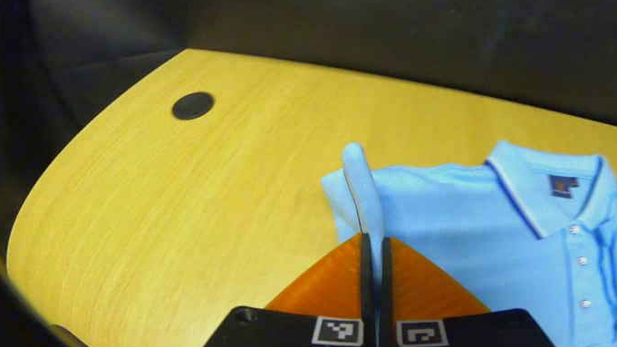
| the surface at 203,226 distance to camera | 20.6 cm |
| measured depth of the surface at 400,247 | 13.3 cm |
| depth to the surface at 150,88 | 33.1 cm |
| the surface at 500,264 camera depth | 16.7 cm |
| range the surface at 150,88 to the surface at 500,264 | 43.1 cm |
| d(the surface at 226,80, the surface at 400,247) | 29.6 cm |
